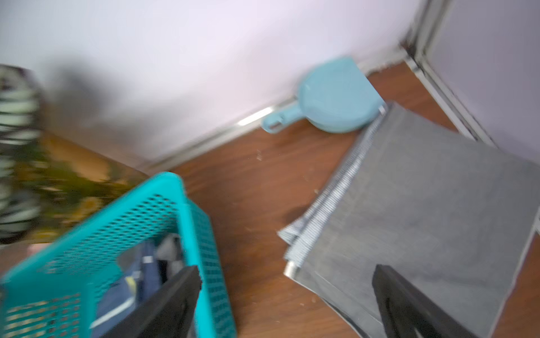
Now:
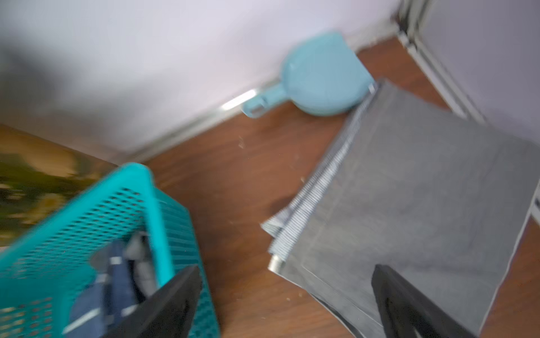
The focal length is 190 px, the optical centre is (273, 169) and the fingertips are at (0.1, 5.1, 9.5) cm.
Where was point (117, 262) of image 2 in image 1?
[149, 261]
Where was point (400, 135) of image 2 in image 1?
[409, 153]
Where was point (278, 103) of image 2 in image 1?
[295, 120]
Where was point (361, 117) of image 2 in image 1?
[372, 135]
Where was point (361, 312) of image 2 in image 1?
[372, 318]
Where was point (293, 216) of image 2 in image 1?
[308, 225]
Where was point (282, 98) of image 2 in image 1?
[298, 115]
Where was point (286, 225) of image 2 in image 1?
[302, 233]
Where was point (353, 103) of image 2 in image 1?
[365, 122]
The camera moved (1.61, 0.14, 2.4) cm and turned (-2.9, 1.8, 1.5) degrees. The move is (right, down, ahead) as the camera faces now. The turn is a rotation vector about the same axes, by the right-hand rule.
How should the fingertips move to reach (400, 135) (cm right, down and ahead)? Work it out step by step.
In image 1: (409, 153)
Lens distortion: small
With the camera's turn undone = (409, 153) rotated by (2.9, -1.8, -1.5) degrees = (400, 140)
Disparity in y = 140 - 135 = 5 px, too small to triangulate
Depth ≈ 24.8 cm
Right of the camera ≈ 16.6 cm
Down from the camera ≈ -4.1 cm
Offset = (right, down, depth) - fingertips = (16.6, -4.1, 24.8) - (0.1, 5.1, 9.5) = (16.5, -9.2, 15.3) cm
Would the fingertips close on that exact spot? no
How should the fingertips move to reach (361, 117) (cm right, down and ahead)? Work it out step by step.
In image 1: (372, 135)
Lens distortion: small
With the camera's turn undone = (372, 135) rotated by (2.9, -1.8, -1.5) degrees = (364, 123)
Disparity in y = 123 - 117 = 6 px, too small to triangulate
Depth ≈ 26.4 cm
Right of the camera ≈ 12.2 cm
Down from the camera ≈ -6.8 cm
Offset = (right, down, depth) - fingertips = (12.2, -6.8, 26.4) - (0.1, 5.1, 9.5) = (12.1, -11.9, 16.9) cm
Would the fingertips close on that exact spot? no
